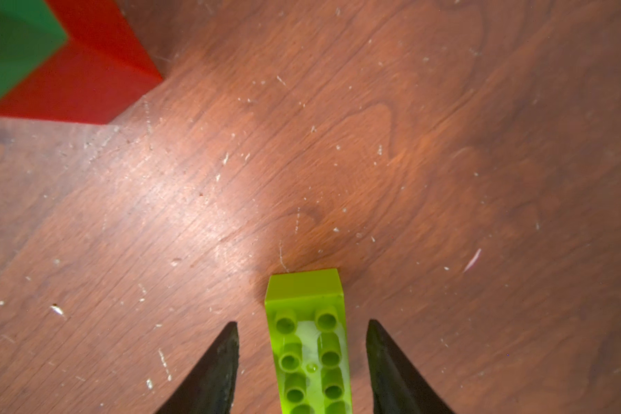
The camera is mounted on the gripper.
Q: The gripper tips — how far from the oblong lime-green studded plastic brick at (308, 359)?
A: ~0.8cm.
